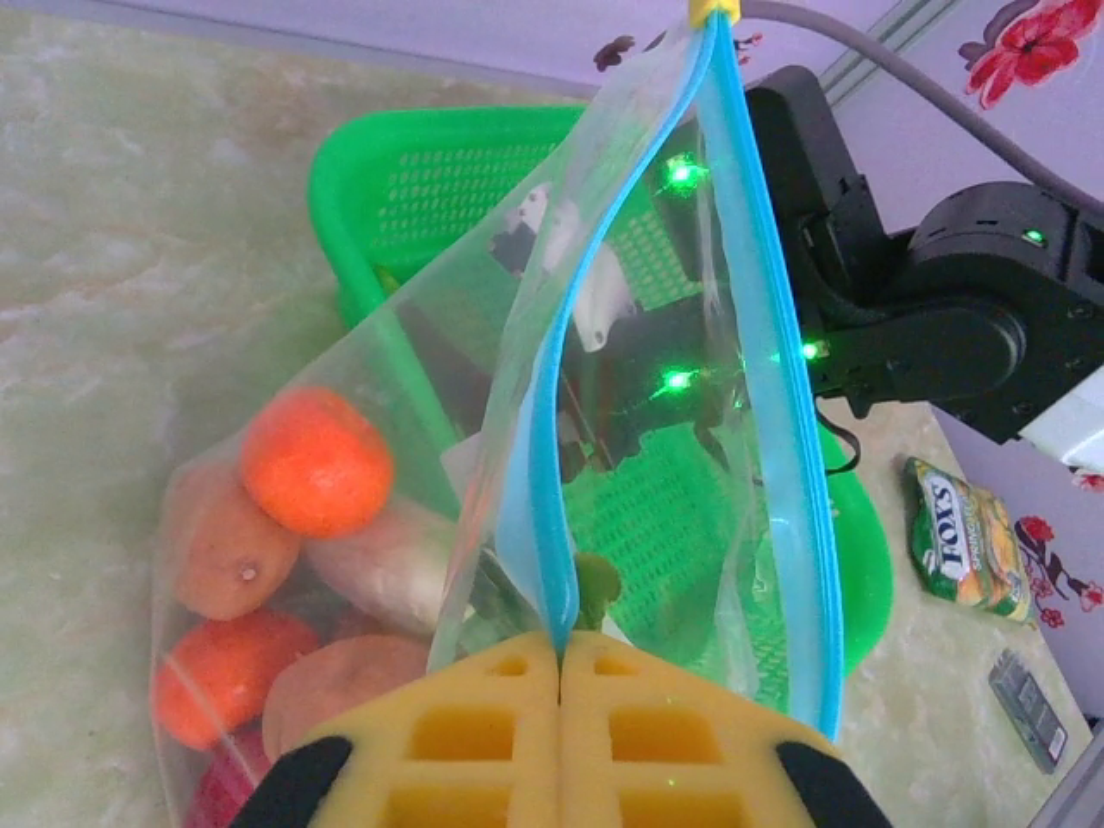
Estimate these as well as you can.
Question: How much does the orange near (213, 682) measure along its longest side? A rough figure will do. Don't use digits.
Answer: Sixty-two millimetres.

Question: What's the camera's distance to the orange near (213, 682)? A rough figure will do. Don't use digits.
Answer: Two hundred fifty-nine millimetres.

